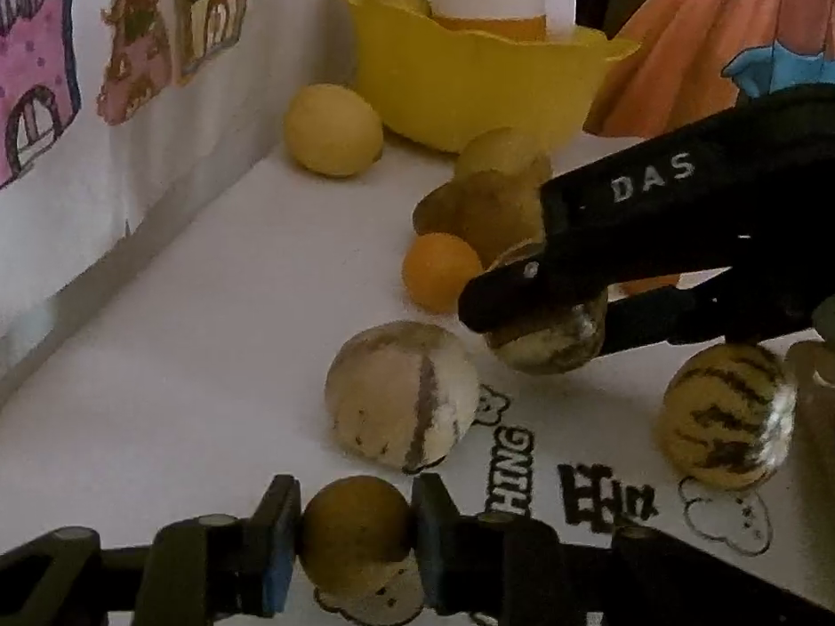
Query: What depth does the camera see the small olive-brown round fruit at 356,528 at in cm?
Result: 12.7 cm.
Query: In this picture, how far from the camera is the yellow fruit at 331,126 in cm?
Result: 36.5 cm.
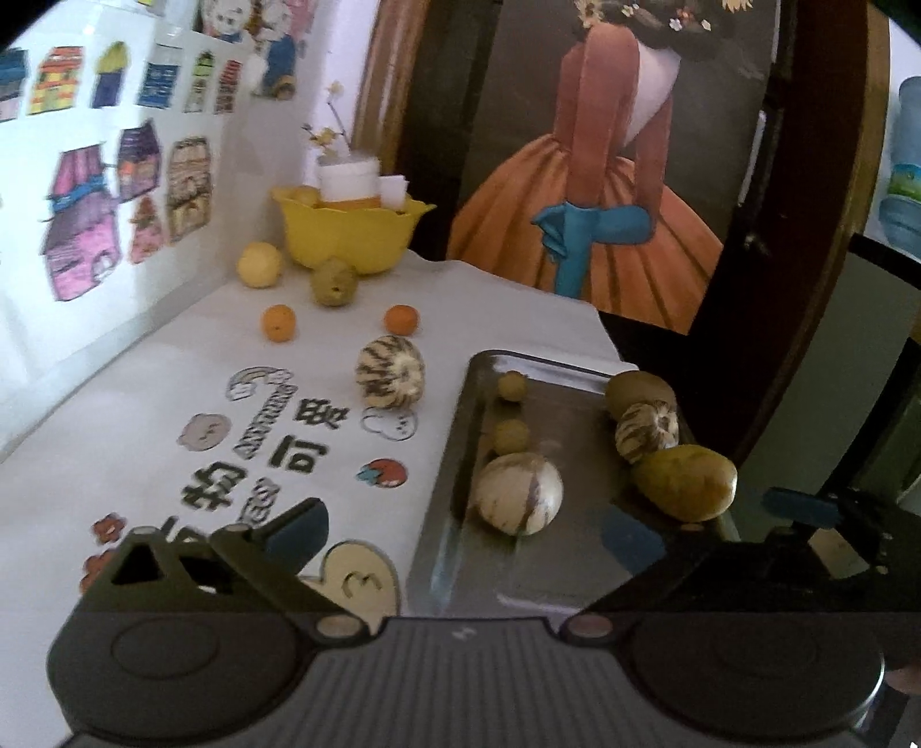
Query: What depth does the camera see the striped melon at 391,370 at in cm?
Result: 28.7 cm.
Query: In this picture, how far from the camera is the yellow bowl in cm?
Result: 47.9 cm.
